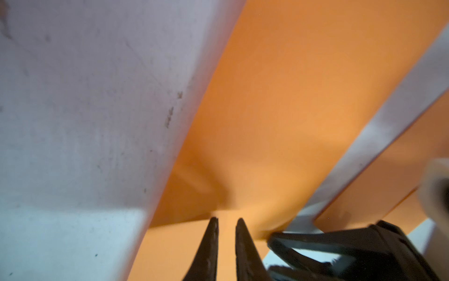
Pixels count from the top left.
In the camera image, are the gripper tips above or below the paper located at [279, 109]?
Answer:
Below
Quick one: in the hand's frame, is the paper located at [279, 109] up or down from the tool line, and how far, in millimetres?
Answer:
Up by 63 millimetres
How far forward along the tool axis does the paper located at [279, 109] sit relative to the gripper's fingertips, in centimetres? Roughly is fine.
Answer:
Approx. 2 centimetres
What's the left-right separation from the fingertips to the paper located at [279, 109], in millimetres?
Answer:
Right by 29 millimetres
